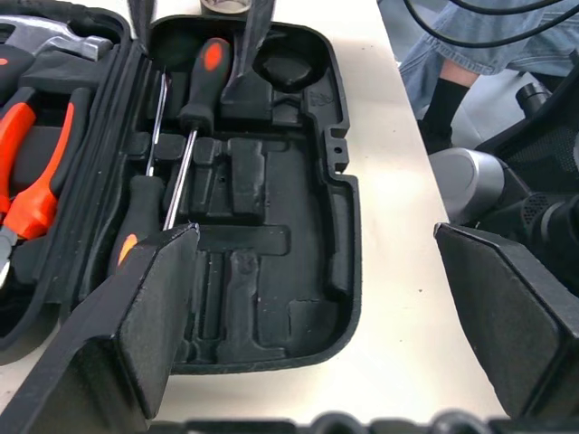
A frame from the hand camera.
Who's farther from the camera here, the surface at (563,123) or the surface at (507,168)? Answer in a sentence. Answer: The surface at (563,123) is farther.
Tell me the distance between the surface at (351,183) and the surface at (507,168). In mm, please. No need to be exact. Tell me briefly. Answer: roughly 280 mm
What's the camera's distance to the surface at (368,258) in mm? No need to be exact. Tell me briefly. Answer: Looks like 213 mm.
The surface at (271,59) is how far from the camera in mm? No need to be exact. Tell me briefly. Answer: 264 mm or so.
Is the surface at (181,62) less than 370 mm from the camera? Write 1 for yes and 0 for no. Answer: 1
Tell me how far into the scene the surface at (75,182) sits, measured from the camera. In mm, please. No need to be exact. Tell me briefly. Answer: Around 186 mm.
For this image, determine the depth of the surface at (351,183). In mm, please. No need to be exact. Tell me briefly. Answer: Estimated at 202 mm.
